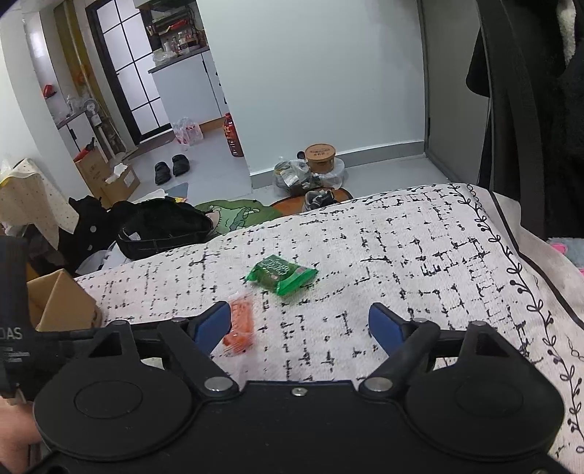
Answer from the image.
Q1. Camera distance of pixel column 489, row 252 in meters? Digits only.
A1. 0.234

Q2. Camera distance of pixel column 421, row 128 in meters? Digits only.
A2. 1.212

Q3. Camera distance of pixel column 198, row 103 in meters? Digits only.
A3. 2.066

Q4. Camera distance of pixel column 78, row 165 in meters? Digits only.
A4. 1.320

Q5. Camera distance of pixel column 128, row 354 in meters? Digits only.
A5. 0.063

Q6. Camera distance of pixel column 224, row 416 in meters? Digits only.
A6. 0.046

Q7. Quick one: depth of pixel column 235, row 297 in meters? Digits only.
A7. 0.293

